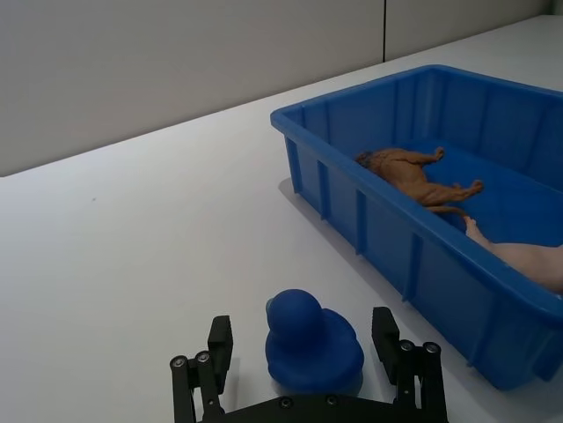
How far back from the lens is the spot at pixel (456, 24), in m?
0.655
How far back from the lens is the spot at pixel (14, 218), in m?
0.330
How far back from the lens is the spot at pixel (135, 352), in m?
0.197
